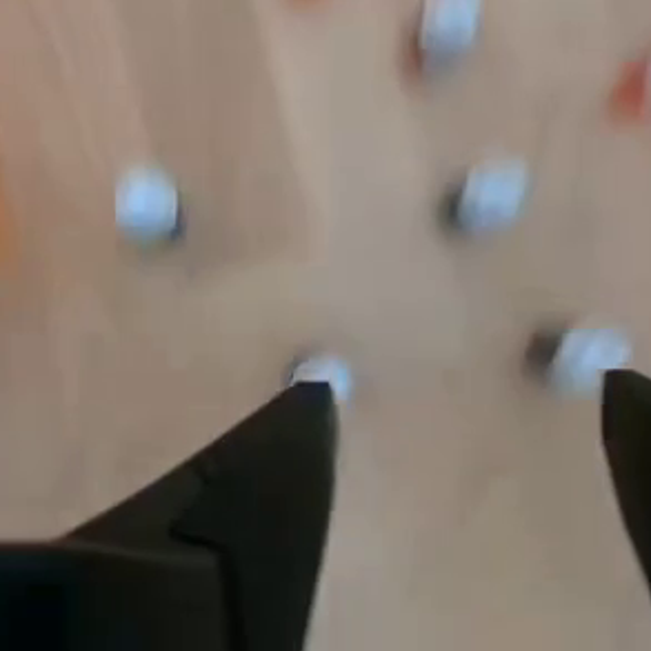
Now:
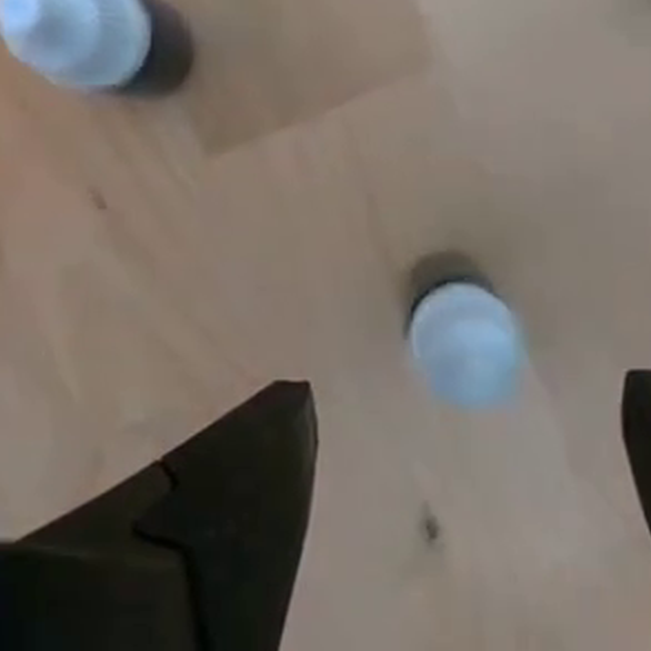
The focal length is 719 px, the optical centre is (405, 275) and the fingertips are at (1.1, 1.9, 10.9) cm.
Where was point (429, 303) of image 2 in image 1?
[300, 376]
